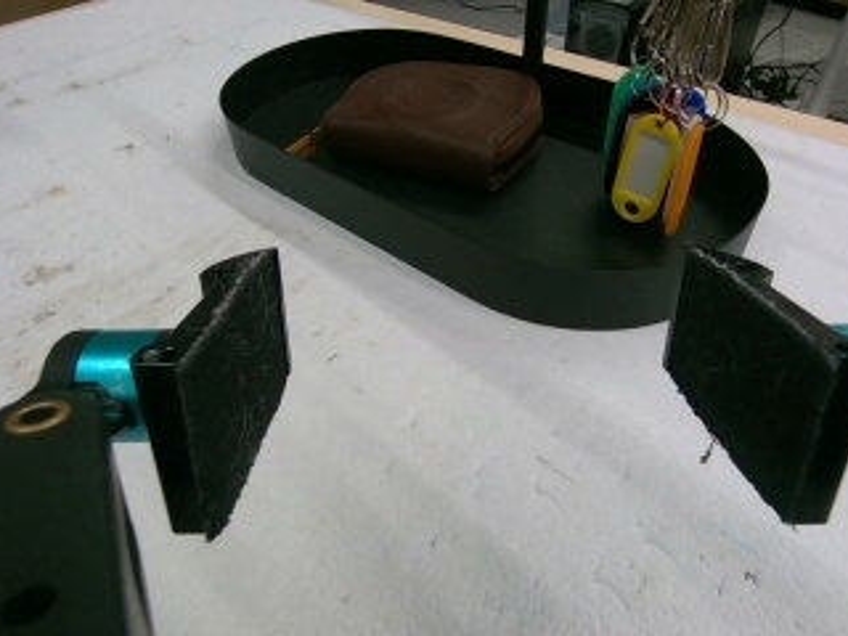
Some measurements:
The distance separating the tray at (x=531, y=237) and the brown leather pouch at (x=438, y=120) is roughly 7.8 centimetres.
